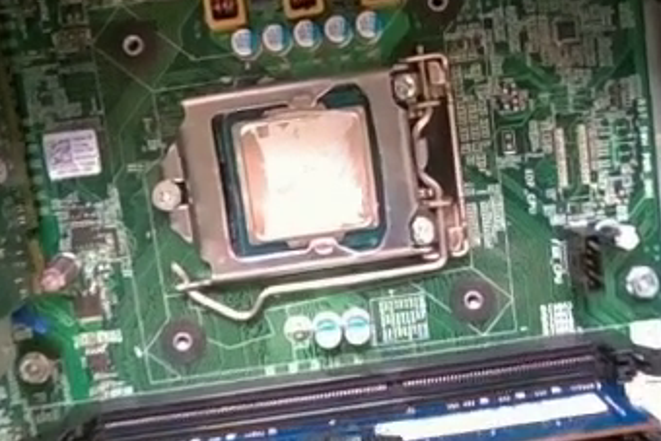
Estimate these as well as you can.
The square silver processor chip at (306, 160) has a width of 3.3 cm.
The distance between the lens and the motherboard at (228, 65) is 18.8 cm.
